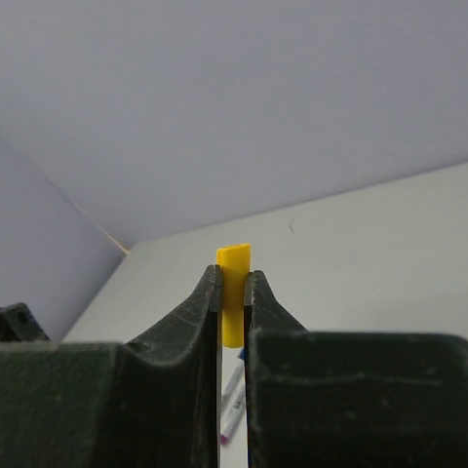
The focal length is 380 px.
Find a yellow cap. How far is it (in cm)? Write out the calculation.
Pixel: (233, 257)
Edge pixels: (233, 246), (233, 347)
Size in the image = 347 - 246 = 101 px
Physical size: about 4.0 cm
Depth = focal length * physical size / size in the image = 380 * 4.0 / 101 = 15.0 cm
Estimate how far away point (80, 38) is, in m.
0.578
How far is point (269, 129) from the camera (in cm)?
58.4
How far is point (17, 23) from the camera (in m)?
0.596
